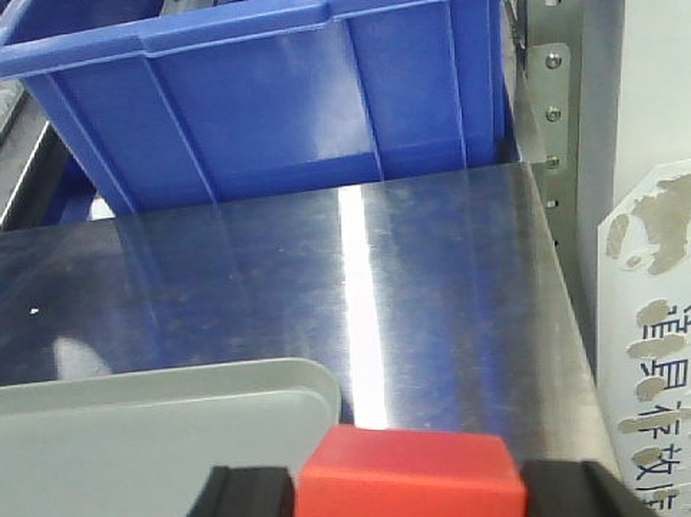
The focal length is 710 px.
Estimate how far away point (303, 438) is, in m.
0.363
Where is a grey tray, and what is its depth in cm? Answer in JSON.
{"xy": [75, 479], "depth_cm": 36.1}
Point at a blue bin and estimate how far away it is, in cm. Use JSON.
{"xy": [227, 100], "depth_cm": 49.3}
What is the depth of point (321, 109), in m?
0.503
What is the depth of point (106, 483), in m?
0.357
